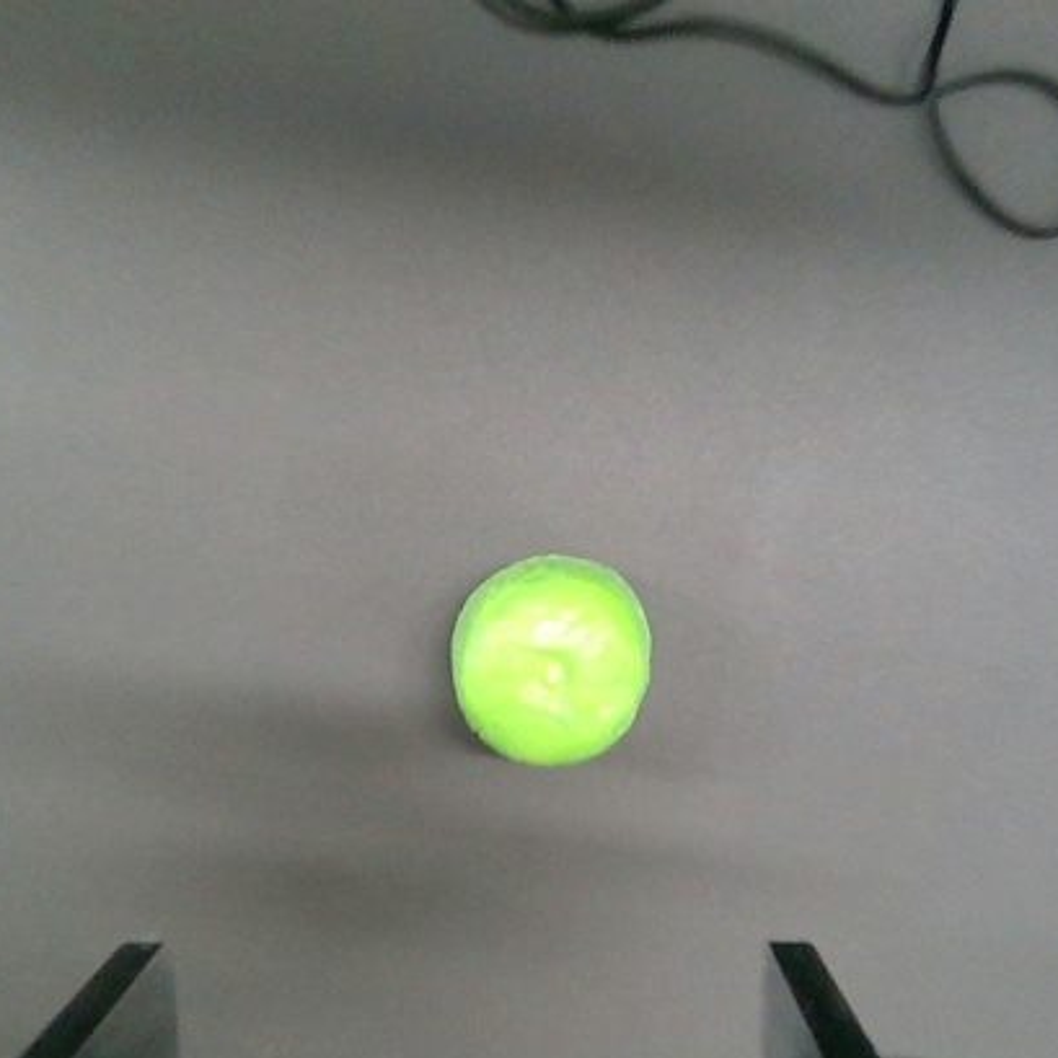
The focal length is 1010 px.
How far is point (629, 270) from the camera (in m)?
0.379
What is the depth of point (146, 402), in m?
0.388
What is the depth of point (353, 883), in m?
0.407
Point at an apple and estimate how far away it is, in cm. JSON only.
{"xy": [554, 663], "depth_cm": 32.4}
